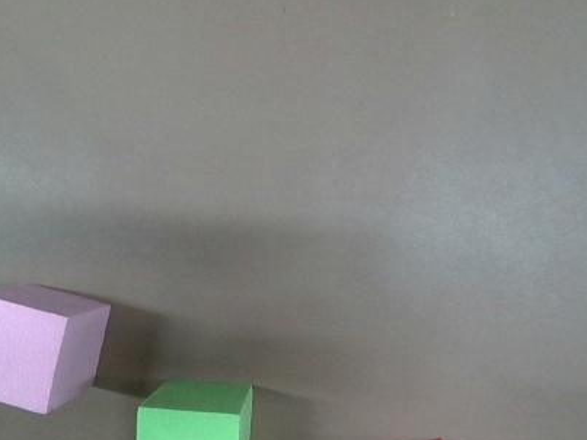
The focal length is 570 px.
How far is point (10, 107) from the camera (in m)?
0.377
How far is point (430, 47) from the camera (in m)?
0.357
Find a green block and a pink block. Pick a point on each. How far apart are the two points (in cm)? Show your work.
Green block: at (192, 424), depth ≈ 32.7 cm
Pink block: at (31, 337), depth ≈ 32.4 cm
Difference in the image plane ≈ 10.6 cm
Depth difference = 32.7 - 32.4 = 0.3 cm
Straight-line distance = sqrt(difference in the image plane^2 + depth difference^2) = sqrt(10.6^2 + 0.3^2) = 10.6 cm
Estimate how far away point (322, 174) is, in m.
0.368
